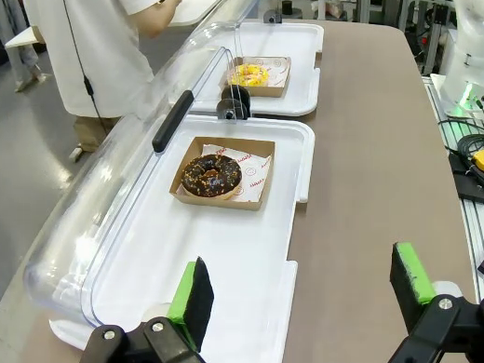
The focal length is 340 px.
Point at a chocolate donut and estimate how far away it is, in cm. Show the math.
Location: (212, 176)
Edge pixels: (183, 174), (241, 178)
Size in the image = sqrt((241 - 183)^2 + (178 - 174)^2) = 58 px
Actual size: about 9.2 cm
Distance = focal length * actual size / size in the image = 340 * 9.2 / 58 = 53.9 cm
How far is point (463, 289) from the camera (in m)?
0.38
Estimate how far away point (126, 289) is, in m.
0.40
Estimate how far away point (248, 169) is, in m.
0.55
